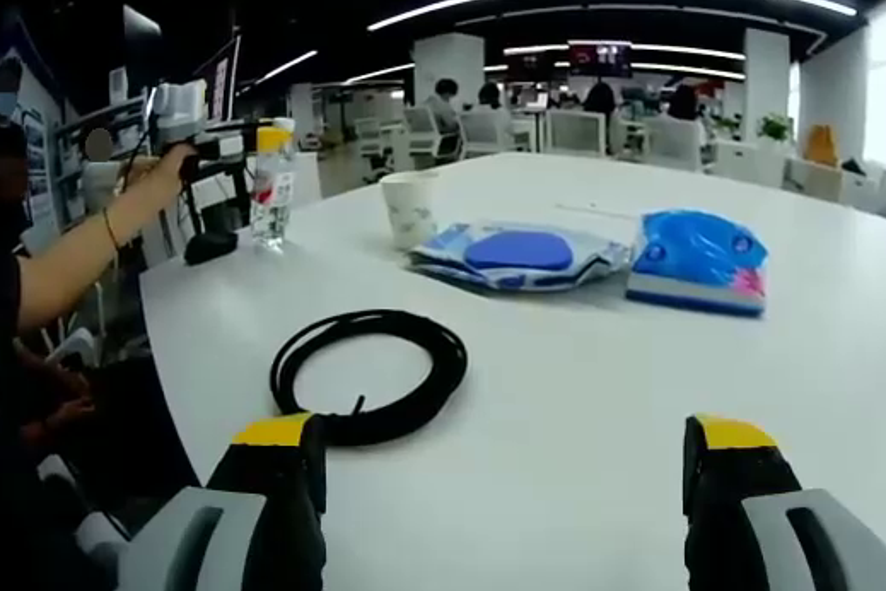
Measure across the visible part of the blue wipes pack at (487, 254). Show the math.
Real span ≈ 20.6 cm
Endpoints: (412, 250), (625, 263)
Span in pixels = sqrt((625 - 412)^2 + (263 - 250)^2) = 213 px
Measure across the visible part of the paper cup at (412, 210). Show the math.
Real span ≈ 4.9 cm
Endpoints: (388, 210), (431, 210)
Span in pixels = 431 - 388 = 43 px
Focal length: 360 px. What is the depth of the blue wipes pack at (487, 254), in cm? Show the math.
Distance from the camera = focal length * real span / span in pixels = 360 * 20.6 / 213 = 34.8 cm
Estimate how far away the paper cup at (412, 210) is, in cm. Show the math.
Distance from the camera = focal length * real span / span in pixels = 360 * 4.9 / 43 = 41.0 cm
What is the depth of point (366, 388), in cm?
21.1
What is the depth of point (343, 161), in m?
4.539
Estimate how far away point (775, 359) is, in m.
0.207
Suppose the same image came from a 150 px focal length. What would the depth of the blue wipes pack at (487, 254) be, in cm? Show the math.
Distance from the camera = focal length * real span / span in pixels = 150 * 20.6 / 213 = 14.5 cm
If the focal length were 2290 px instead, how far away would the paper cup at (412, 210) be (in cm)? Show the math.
Distance from the camera = focal length * real span / span in pixels = 2290 * 4.9 / 43 = 261.0 cm
